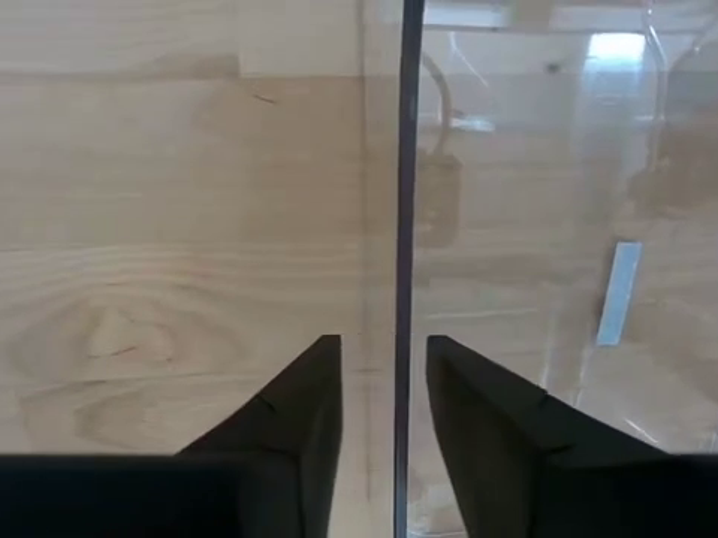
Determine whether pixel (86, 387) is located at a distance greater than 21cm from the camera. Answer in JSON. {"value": false}
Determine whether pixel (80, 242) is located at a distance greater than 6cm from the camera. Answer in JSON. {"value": true}
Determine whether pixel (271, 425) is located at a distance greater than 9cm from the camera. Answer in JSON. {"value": false}
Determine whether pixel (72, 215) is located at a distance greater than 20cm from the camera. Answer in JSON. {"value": false}
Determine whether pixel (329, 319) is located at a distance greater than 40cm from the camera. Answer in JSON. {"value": false}
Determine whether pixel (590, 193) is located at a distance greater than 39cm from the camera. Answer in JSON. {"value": false}
